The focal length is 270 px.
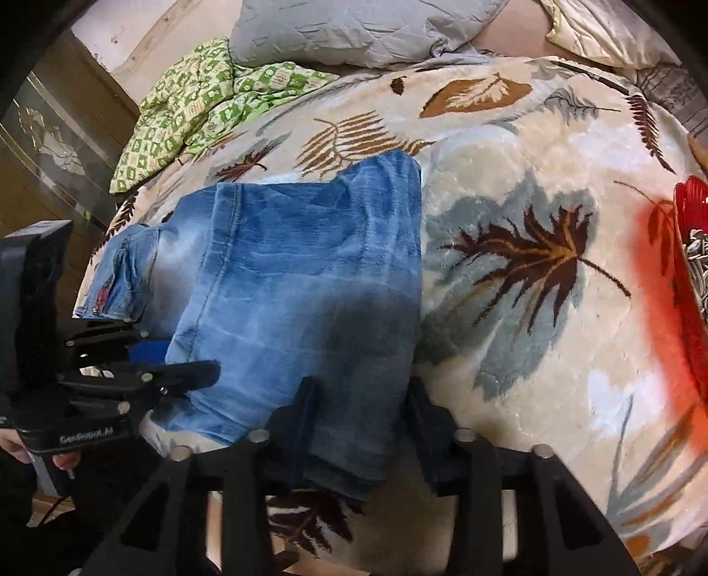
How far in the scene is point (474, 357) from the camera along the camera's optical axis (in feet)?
0.378

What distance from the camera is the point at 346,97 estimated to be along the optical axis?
0.984 ft

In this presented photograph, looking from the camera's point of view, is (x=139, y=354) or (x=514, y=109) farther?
(x=514, y=109)

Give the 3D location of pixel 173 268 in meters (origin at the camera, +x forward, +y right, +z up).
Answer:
(0.186, -0.152, 0.036)

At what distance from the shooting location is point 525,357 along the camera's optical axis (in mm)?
107

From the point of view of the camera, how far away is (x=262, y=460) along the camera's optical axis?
6.6 cm

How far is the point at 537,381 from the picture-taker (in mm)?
100

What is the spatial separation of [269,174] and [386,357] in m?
0.247

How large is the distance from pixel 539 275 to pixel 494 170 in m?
0.064

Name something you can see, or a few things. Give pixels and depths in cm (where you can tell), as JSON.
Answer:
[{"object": "green checked cloth", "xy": [200, 102], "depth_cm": 36.2}, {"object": "blue jeans", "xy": [301, 274], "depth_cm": 13.7}, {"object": "grey pillow", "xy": [354, 31]}, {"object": "leaf blanket", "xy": [530, 266], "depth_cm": 12.4}]

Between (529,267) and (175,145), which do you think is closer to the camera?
(529,267)

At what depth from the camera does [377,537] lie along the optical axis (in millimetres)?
100

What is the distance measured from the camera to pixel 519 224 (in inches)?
5.32

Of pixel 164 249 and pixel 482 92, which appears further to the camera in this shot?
pixel 482 92

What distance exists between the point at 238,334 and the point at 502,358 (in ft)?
0.448

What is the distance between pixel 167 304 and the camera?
193mm

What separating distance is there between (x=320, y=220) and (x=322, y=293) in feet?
0.144

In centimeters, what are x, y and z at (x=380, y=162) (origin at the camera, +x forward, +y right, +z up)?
(13.7, 1.2, 8.4)
